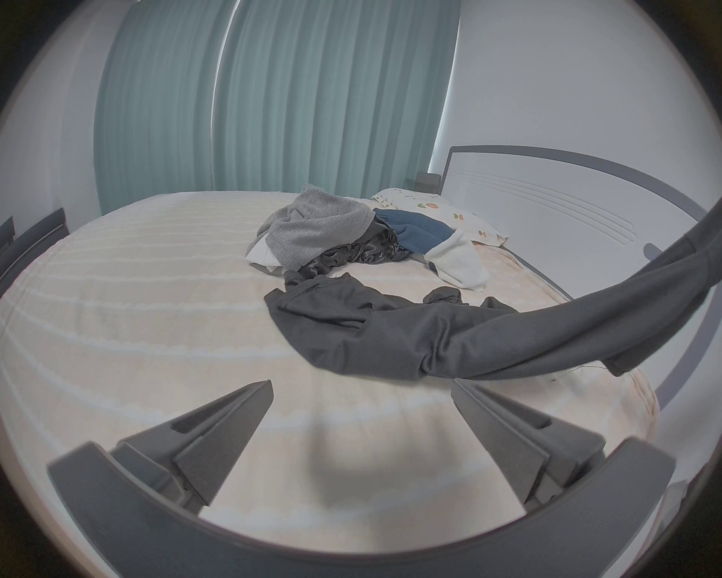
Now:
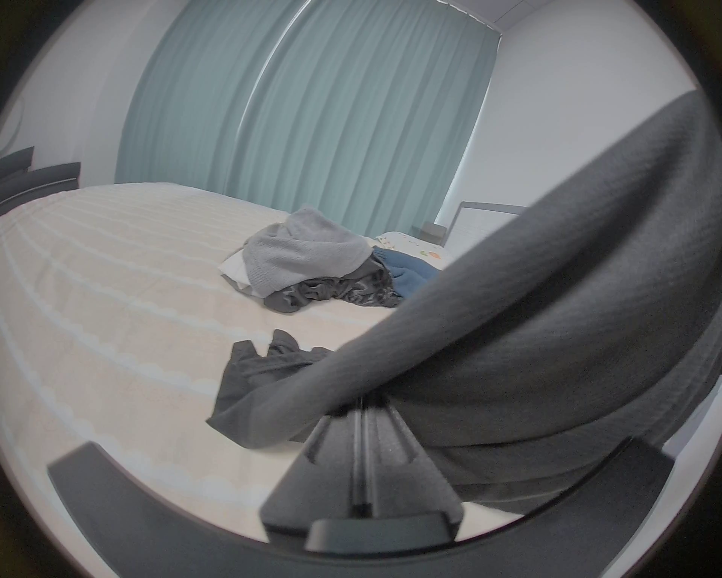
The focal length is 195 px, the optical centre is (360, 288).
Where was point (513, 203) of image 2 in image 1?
[504, 143]
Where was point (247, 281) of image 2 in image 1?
[277, 263]
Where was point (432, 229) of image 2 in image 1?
[426, 179]
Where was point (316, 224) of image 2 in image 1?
[321, 201]
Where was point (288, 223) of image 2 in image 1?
[296, 205]
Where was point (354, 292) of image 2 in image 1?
[366, 254]
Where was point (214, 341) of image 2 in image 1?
[266, 316]
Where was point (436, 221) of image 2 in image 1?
[428, 170]
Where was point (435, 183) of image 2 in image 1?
[421, 133]
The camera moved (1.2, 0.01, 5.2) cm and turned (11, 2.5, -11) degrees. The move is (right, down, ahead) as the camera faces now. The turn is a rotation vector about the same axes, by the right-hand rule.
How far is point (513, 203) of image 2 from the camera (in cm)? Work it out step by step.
Same point in image 1: (504, 143)
Lens distortion: too large to triangulate
Depth ≈ 73.0 cm
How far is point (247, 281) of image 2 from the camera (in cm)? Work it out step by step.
Same point in image 1: (277, 263)
Lens distortion: too large to triangulate
Depth ≈ 23.5 cm
